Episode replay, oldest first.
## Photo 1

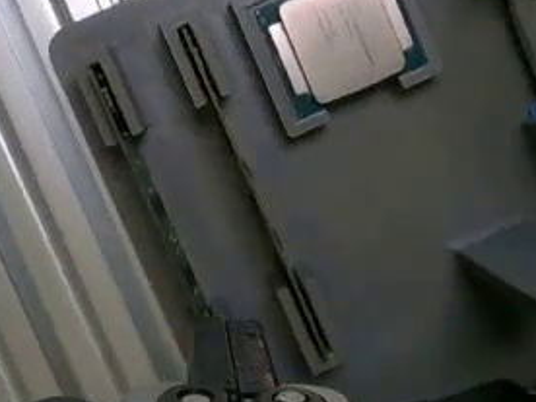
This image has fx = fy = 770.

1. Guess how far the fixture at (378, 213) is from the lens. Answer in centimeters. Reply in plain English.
It's roughly 31.7 centimetres from the lens.
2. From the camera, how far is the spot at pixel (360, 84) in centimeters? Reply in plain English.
I'd say 29.5 centimetres.
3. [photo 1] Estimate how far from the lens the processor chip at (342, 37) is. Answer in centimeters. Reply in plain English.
It's 29.1 centimetres away.
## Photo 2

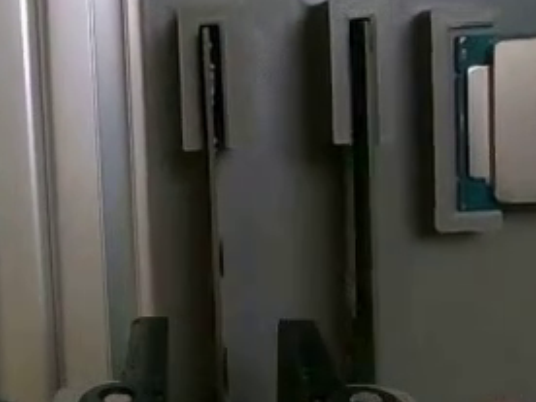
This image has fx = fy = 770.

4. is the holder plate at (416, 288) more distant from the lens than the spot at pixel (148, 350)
Yep
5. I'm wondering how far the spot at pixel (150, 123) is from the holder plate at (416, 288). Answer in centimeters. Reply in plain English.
I'd say 8.6 centimetres.
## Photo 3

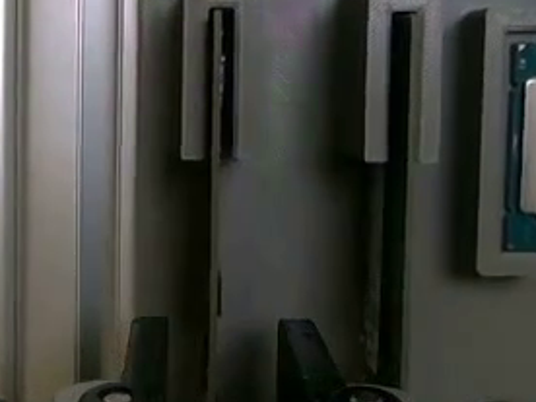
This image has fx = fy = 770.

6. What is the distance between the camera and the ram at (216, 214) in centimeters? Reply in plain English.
Looks like 15.2 centimetres.
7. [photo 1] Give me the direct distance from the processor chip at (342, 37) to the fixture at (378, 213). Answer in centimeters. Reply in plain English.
It's about 7.3 centimetres.
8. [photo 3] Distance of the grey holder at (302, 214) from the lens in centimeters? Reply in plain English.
18.0 centimetres from the camera.
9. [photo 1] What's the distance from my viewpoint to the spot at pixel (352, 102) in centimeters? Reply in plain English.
It's roughly 31.0 centimetres from the lens.
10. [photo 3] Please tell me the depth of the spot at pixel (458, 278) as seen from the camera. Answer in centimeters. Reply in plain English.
It's roughly 18.7 centimetres from the lens.
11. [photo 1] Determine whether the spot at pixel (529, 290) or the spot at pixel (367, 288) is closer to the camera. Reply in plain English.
The spot at pixel (529, 290) is closer to the camera.
